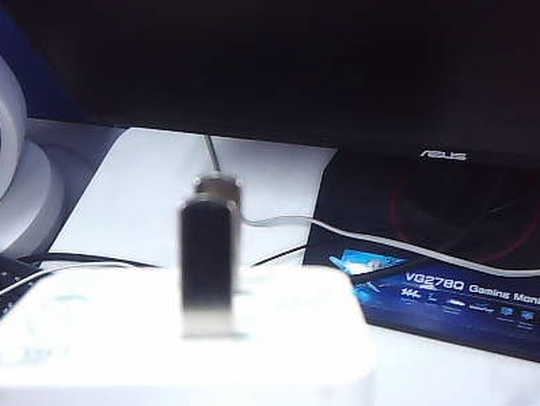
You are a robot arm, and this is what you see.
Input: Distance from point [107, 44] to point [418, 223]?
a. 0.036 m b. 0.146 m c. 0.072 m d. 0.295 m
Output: d. 0.295 m
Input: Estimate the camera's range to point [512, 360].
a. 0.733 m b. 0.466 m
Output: b. 0.466 m
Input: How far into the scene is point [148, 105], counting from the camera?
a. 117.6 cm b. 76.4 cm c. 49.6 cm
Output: c. 49.6 cm
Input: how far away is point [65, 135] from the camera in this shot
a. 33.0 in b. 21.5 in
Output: a. 33.0 in
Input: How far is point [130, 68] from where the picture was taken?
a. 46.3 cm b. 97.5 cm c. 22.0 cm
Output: a. 46.3 cm
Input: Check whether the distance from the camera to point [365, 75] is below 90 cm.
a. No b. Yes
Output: b. Yes
